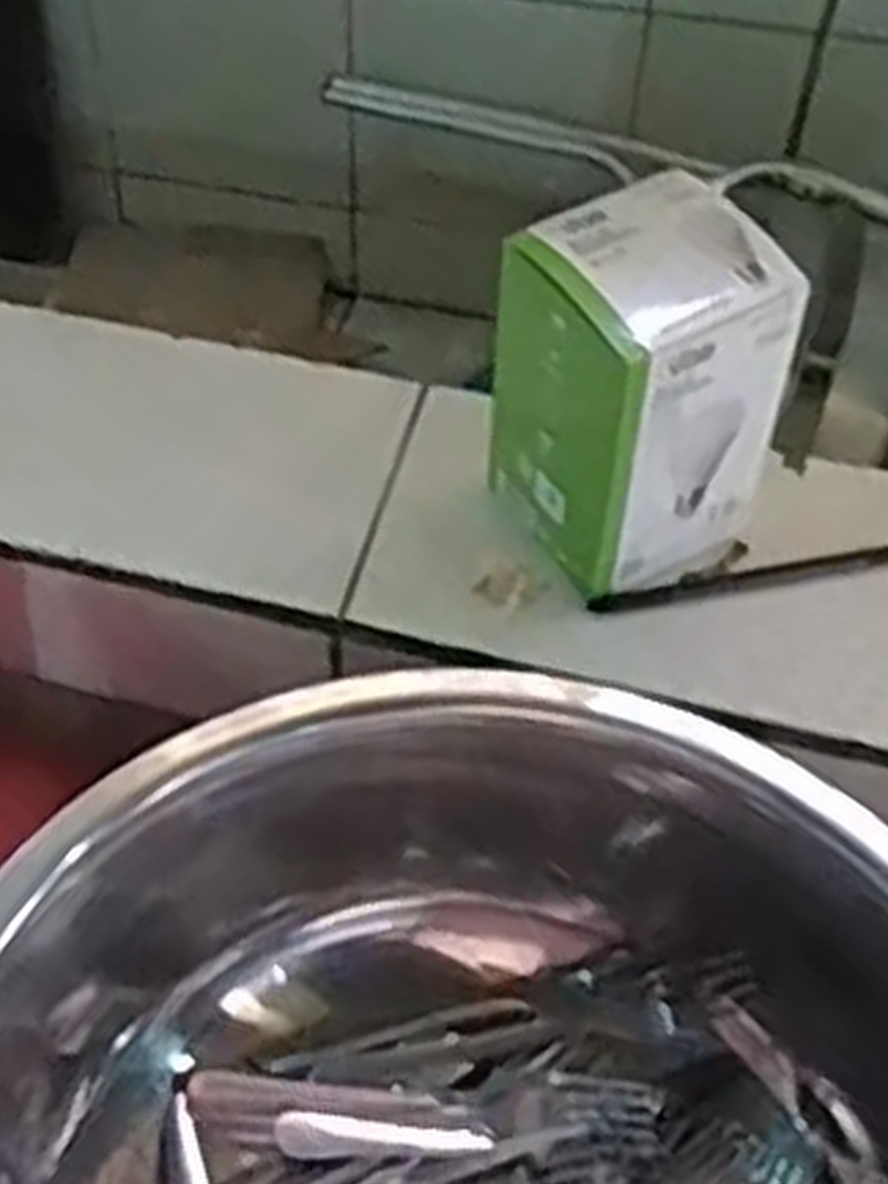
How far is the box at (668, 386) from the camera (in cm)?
62.8
